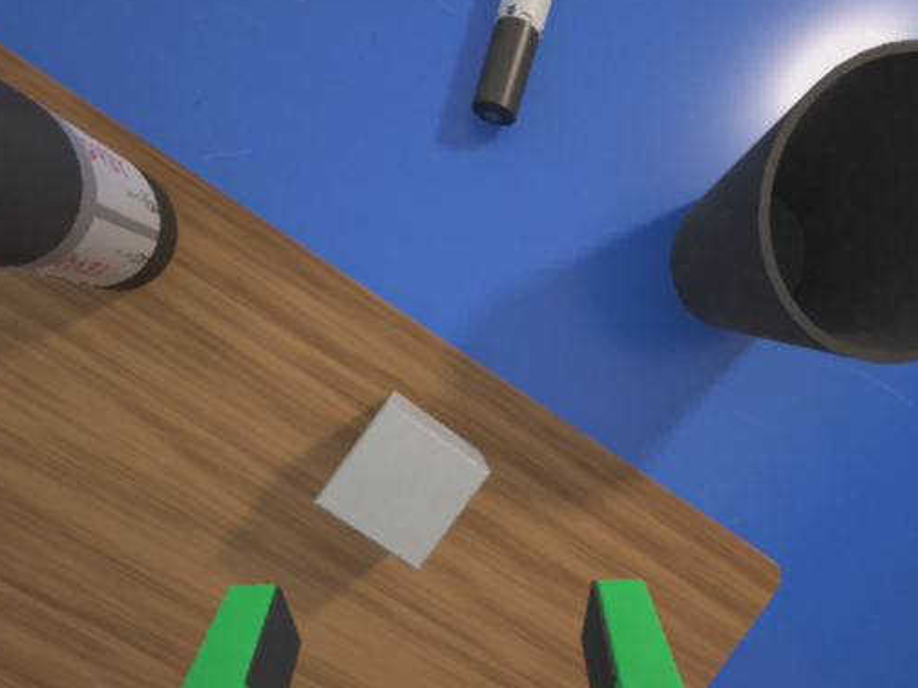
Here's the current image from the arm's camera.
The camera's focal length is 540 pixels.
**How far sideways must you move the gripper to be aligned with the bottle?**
Left 10.8 centimeters.

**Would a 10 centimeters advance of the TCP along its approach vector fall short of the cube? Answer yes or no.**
No.

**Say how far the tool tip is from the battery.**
19.8 centimeters.

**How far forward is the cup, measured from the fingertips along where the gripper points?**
14.1 centimeters.

